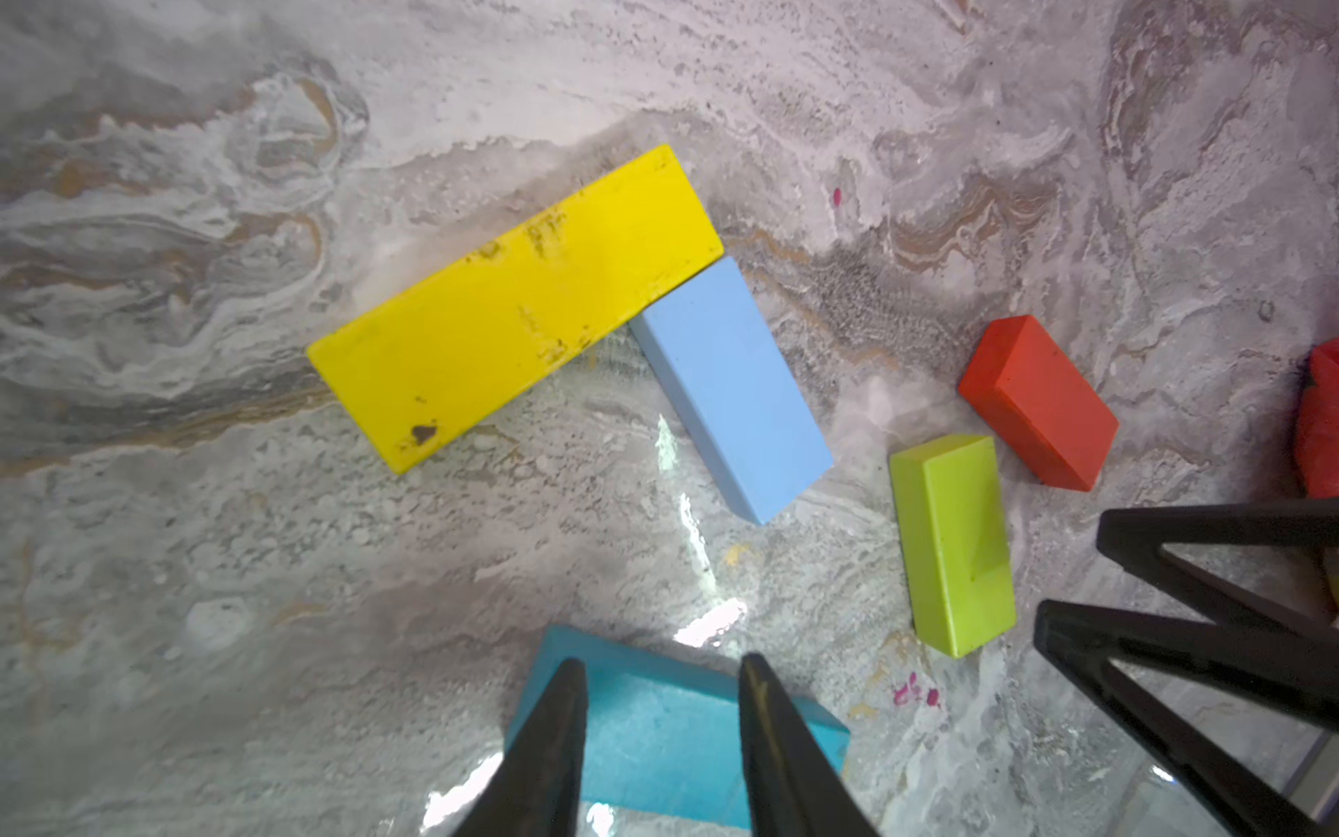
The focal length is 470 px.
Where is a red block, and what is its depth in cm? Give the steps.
Pixel: (1037, 403)
Edge pixels: (982, 338), (1101, 470)
Span in the image = sqrt((1101 - 982)^2 + (470 - 338)^2) = 178 px
Real span: about 6.4 cm
Depth = focal length * real span / span in the image = 470 * 6.4 / 178 = 16.9 cm
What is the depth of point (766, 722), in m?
0.076
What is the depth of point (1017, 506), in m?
0.177
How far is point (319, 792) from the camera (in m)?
0.103
